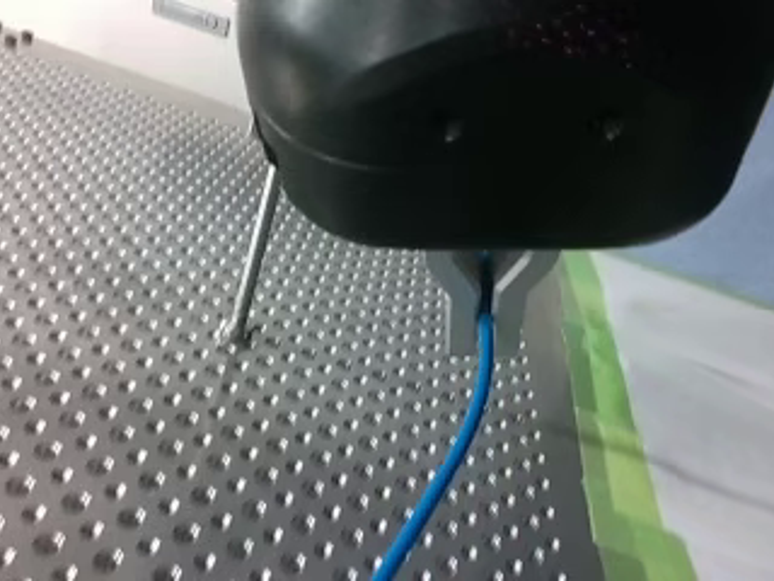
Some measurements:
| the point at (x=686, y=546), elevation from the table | 0.0 centimetres |
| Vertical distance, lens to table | 21.0 centimetres |
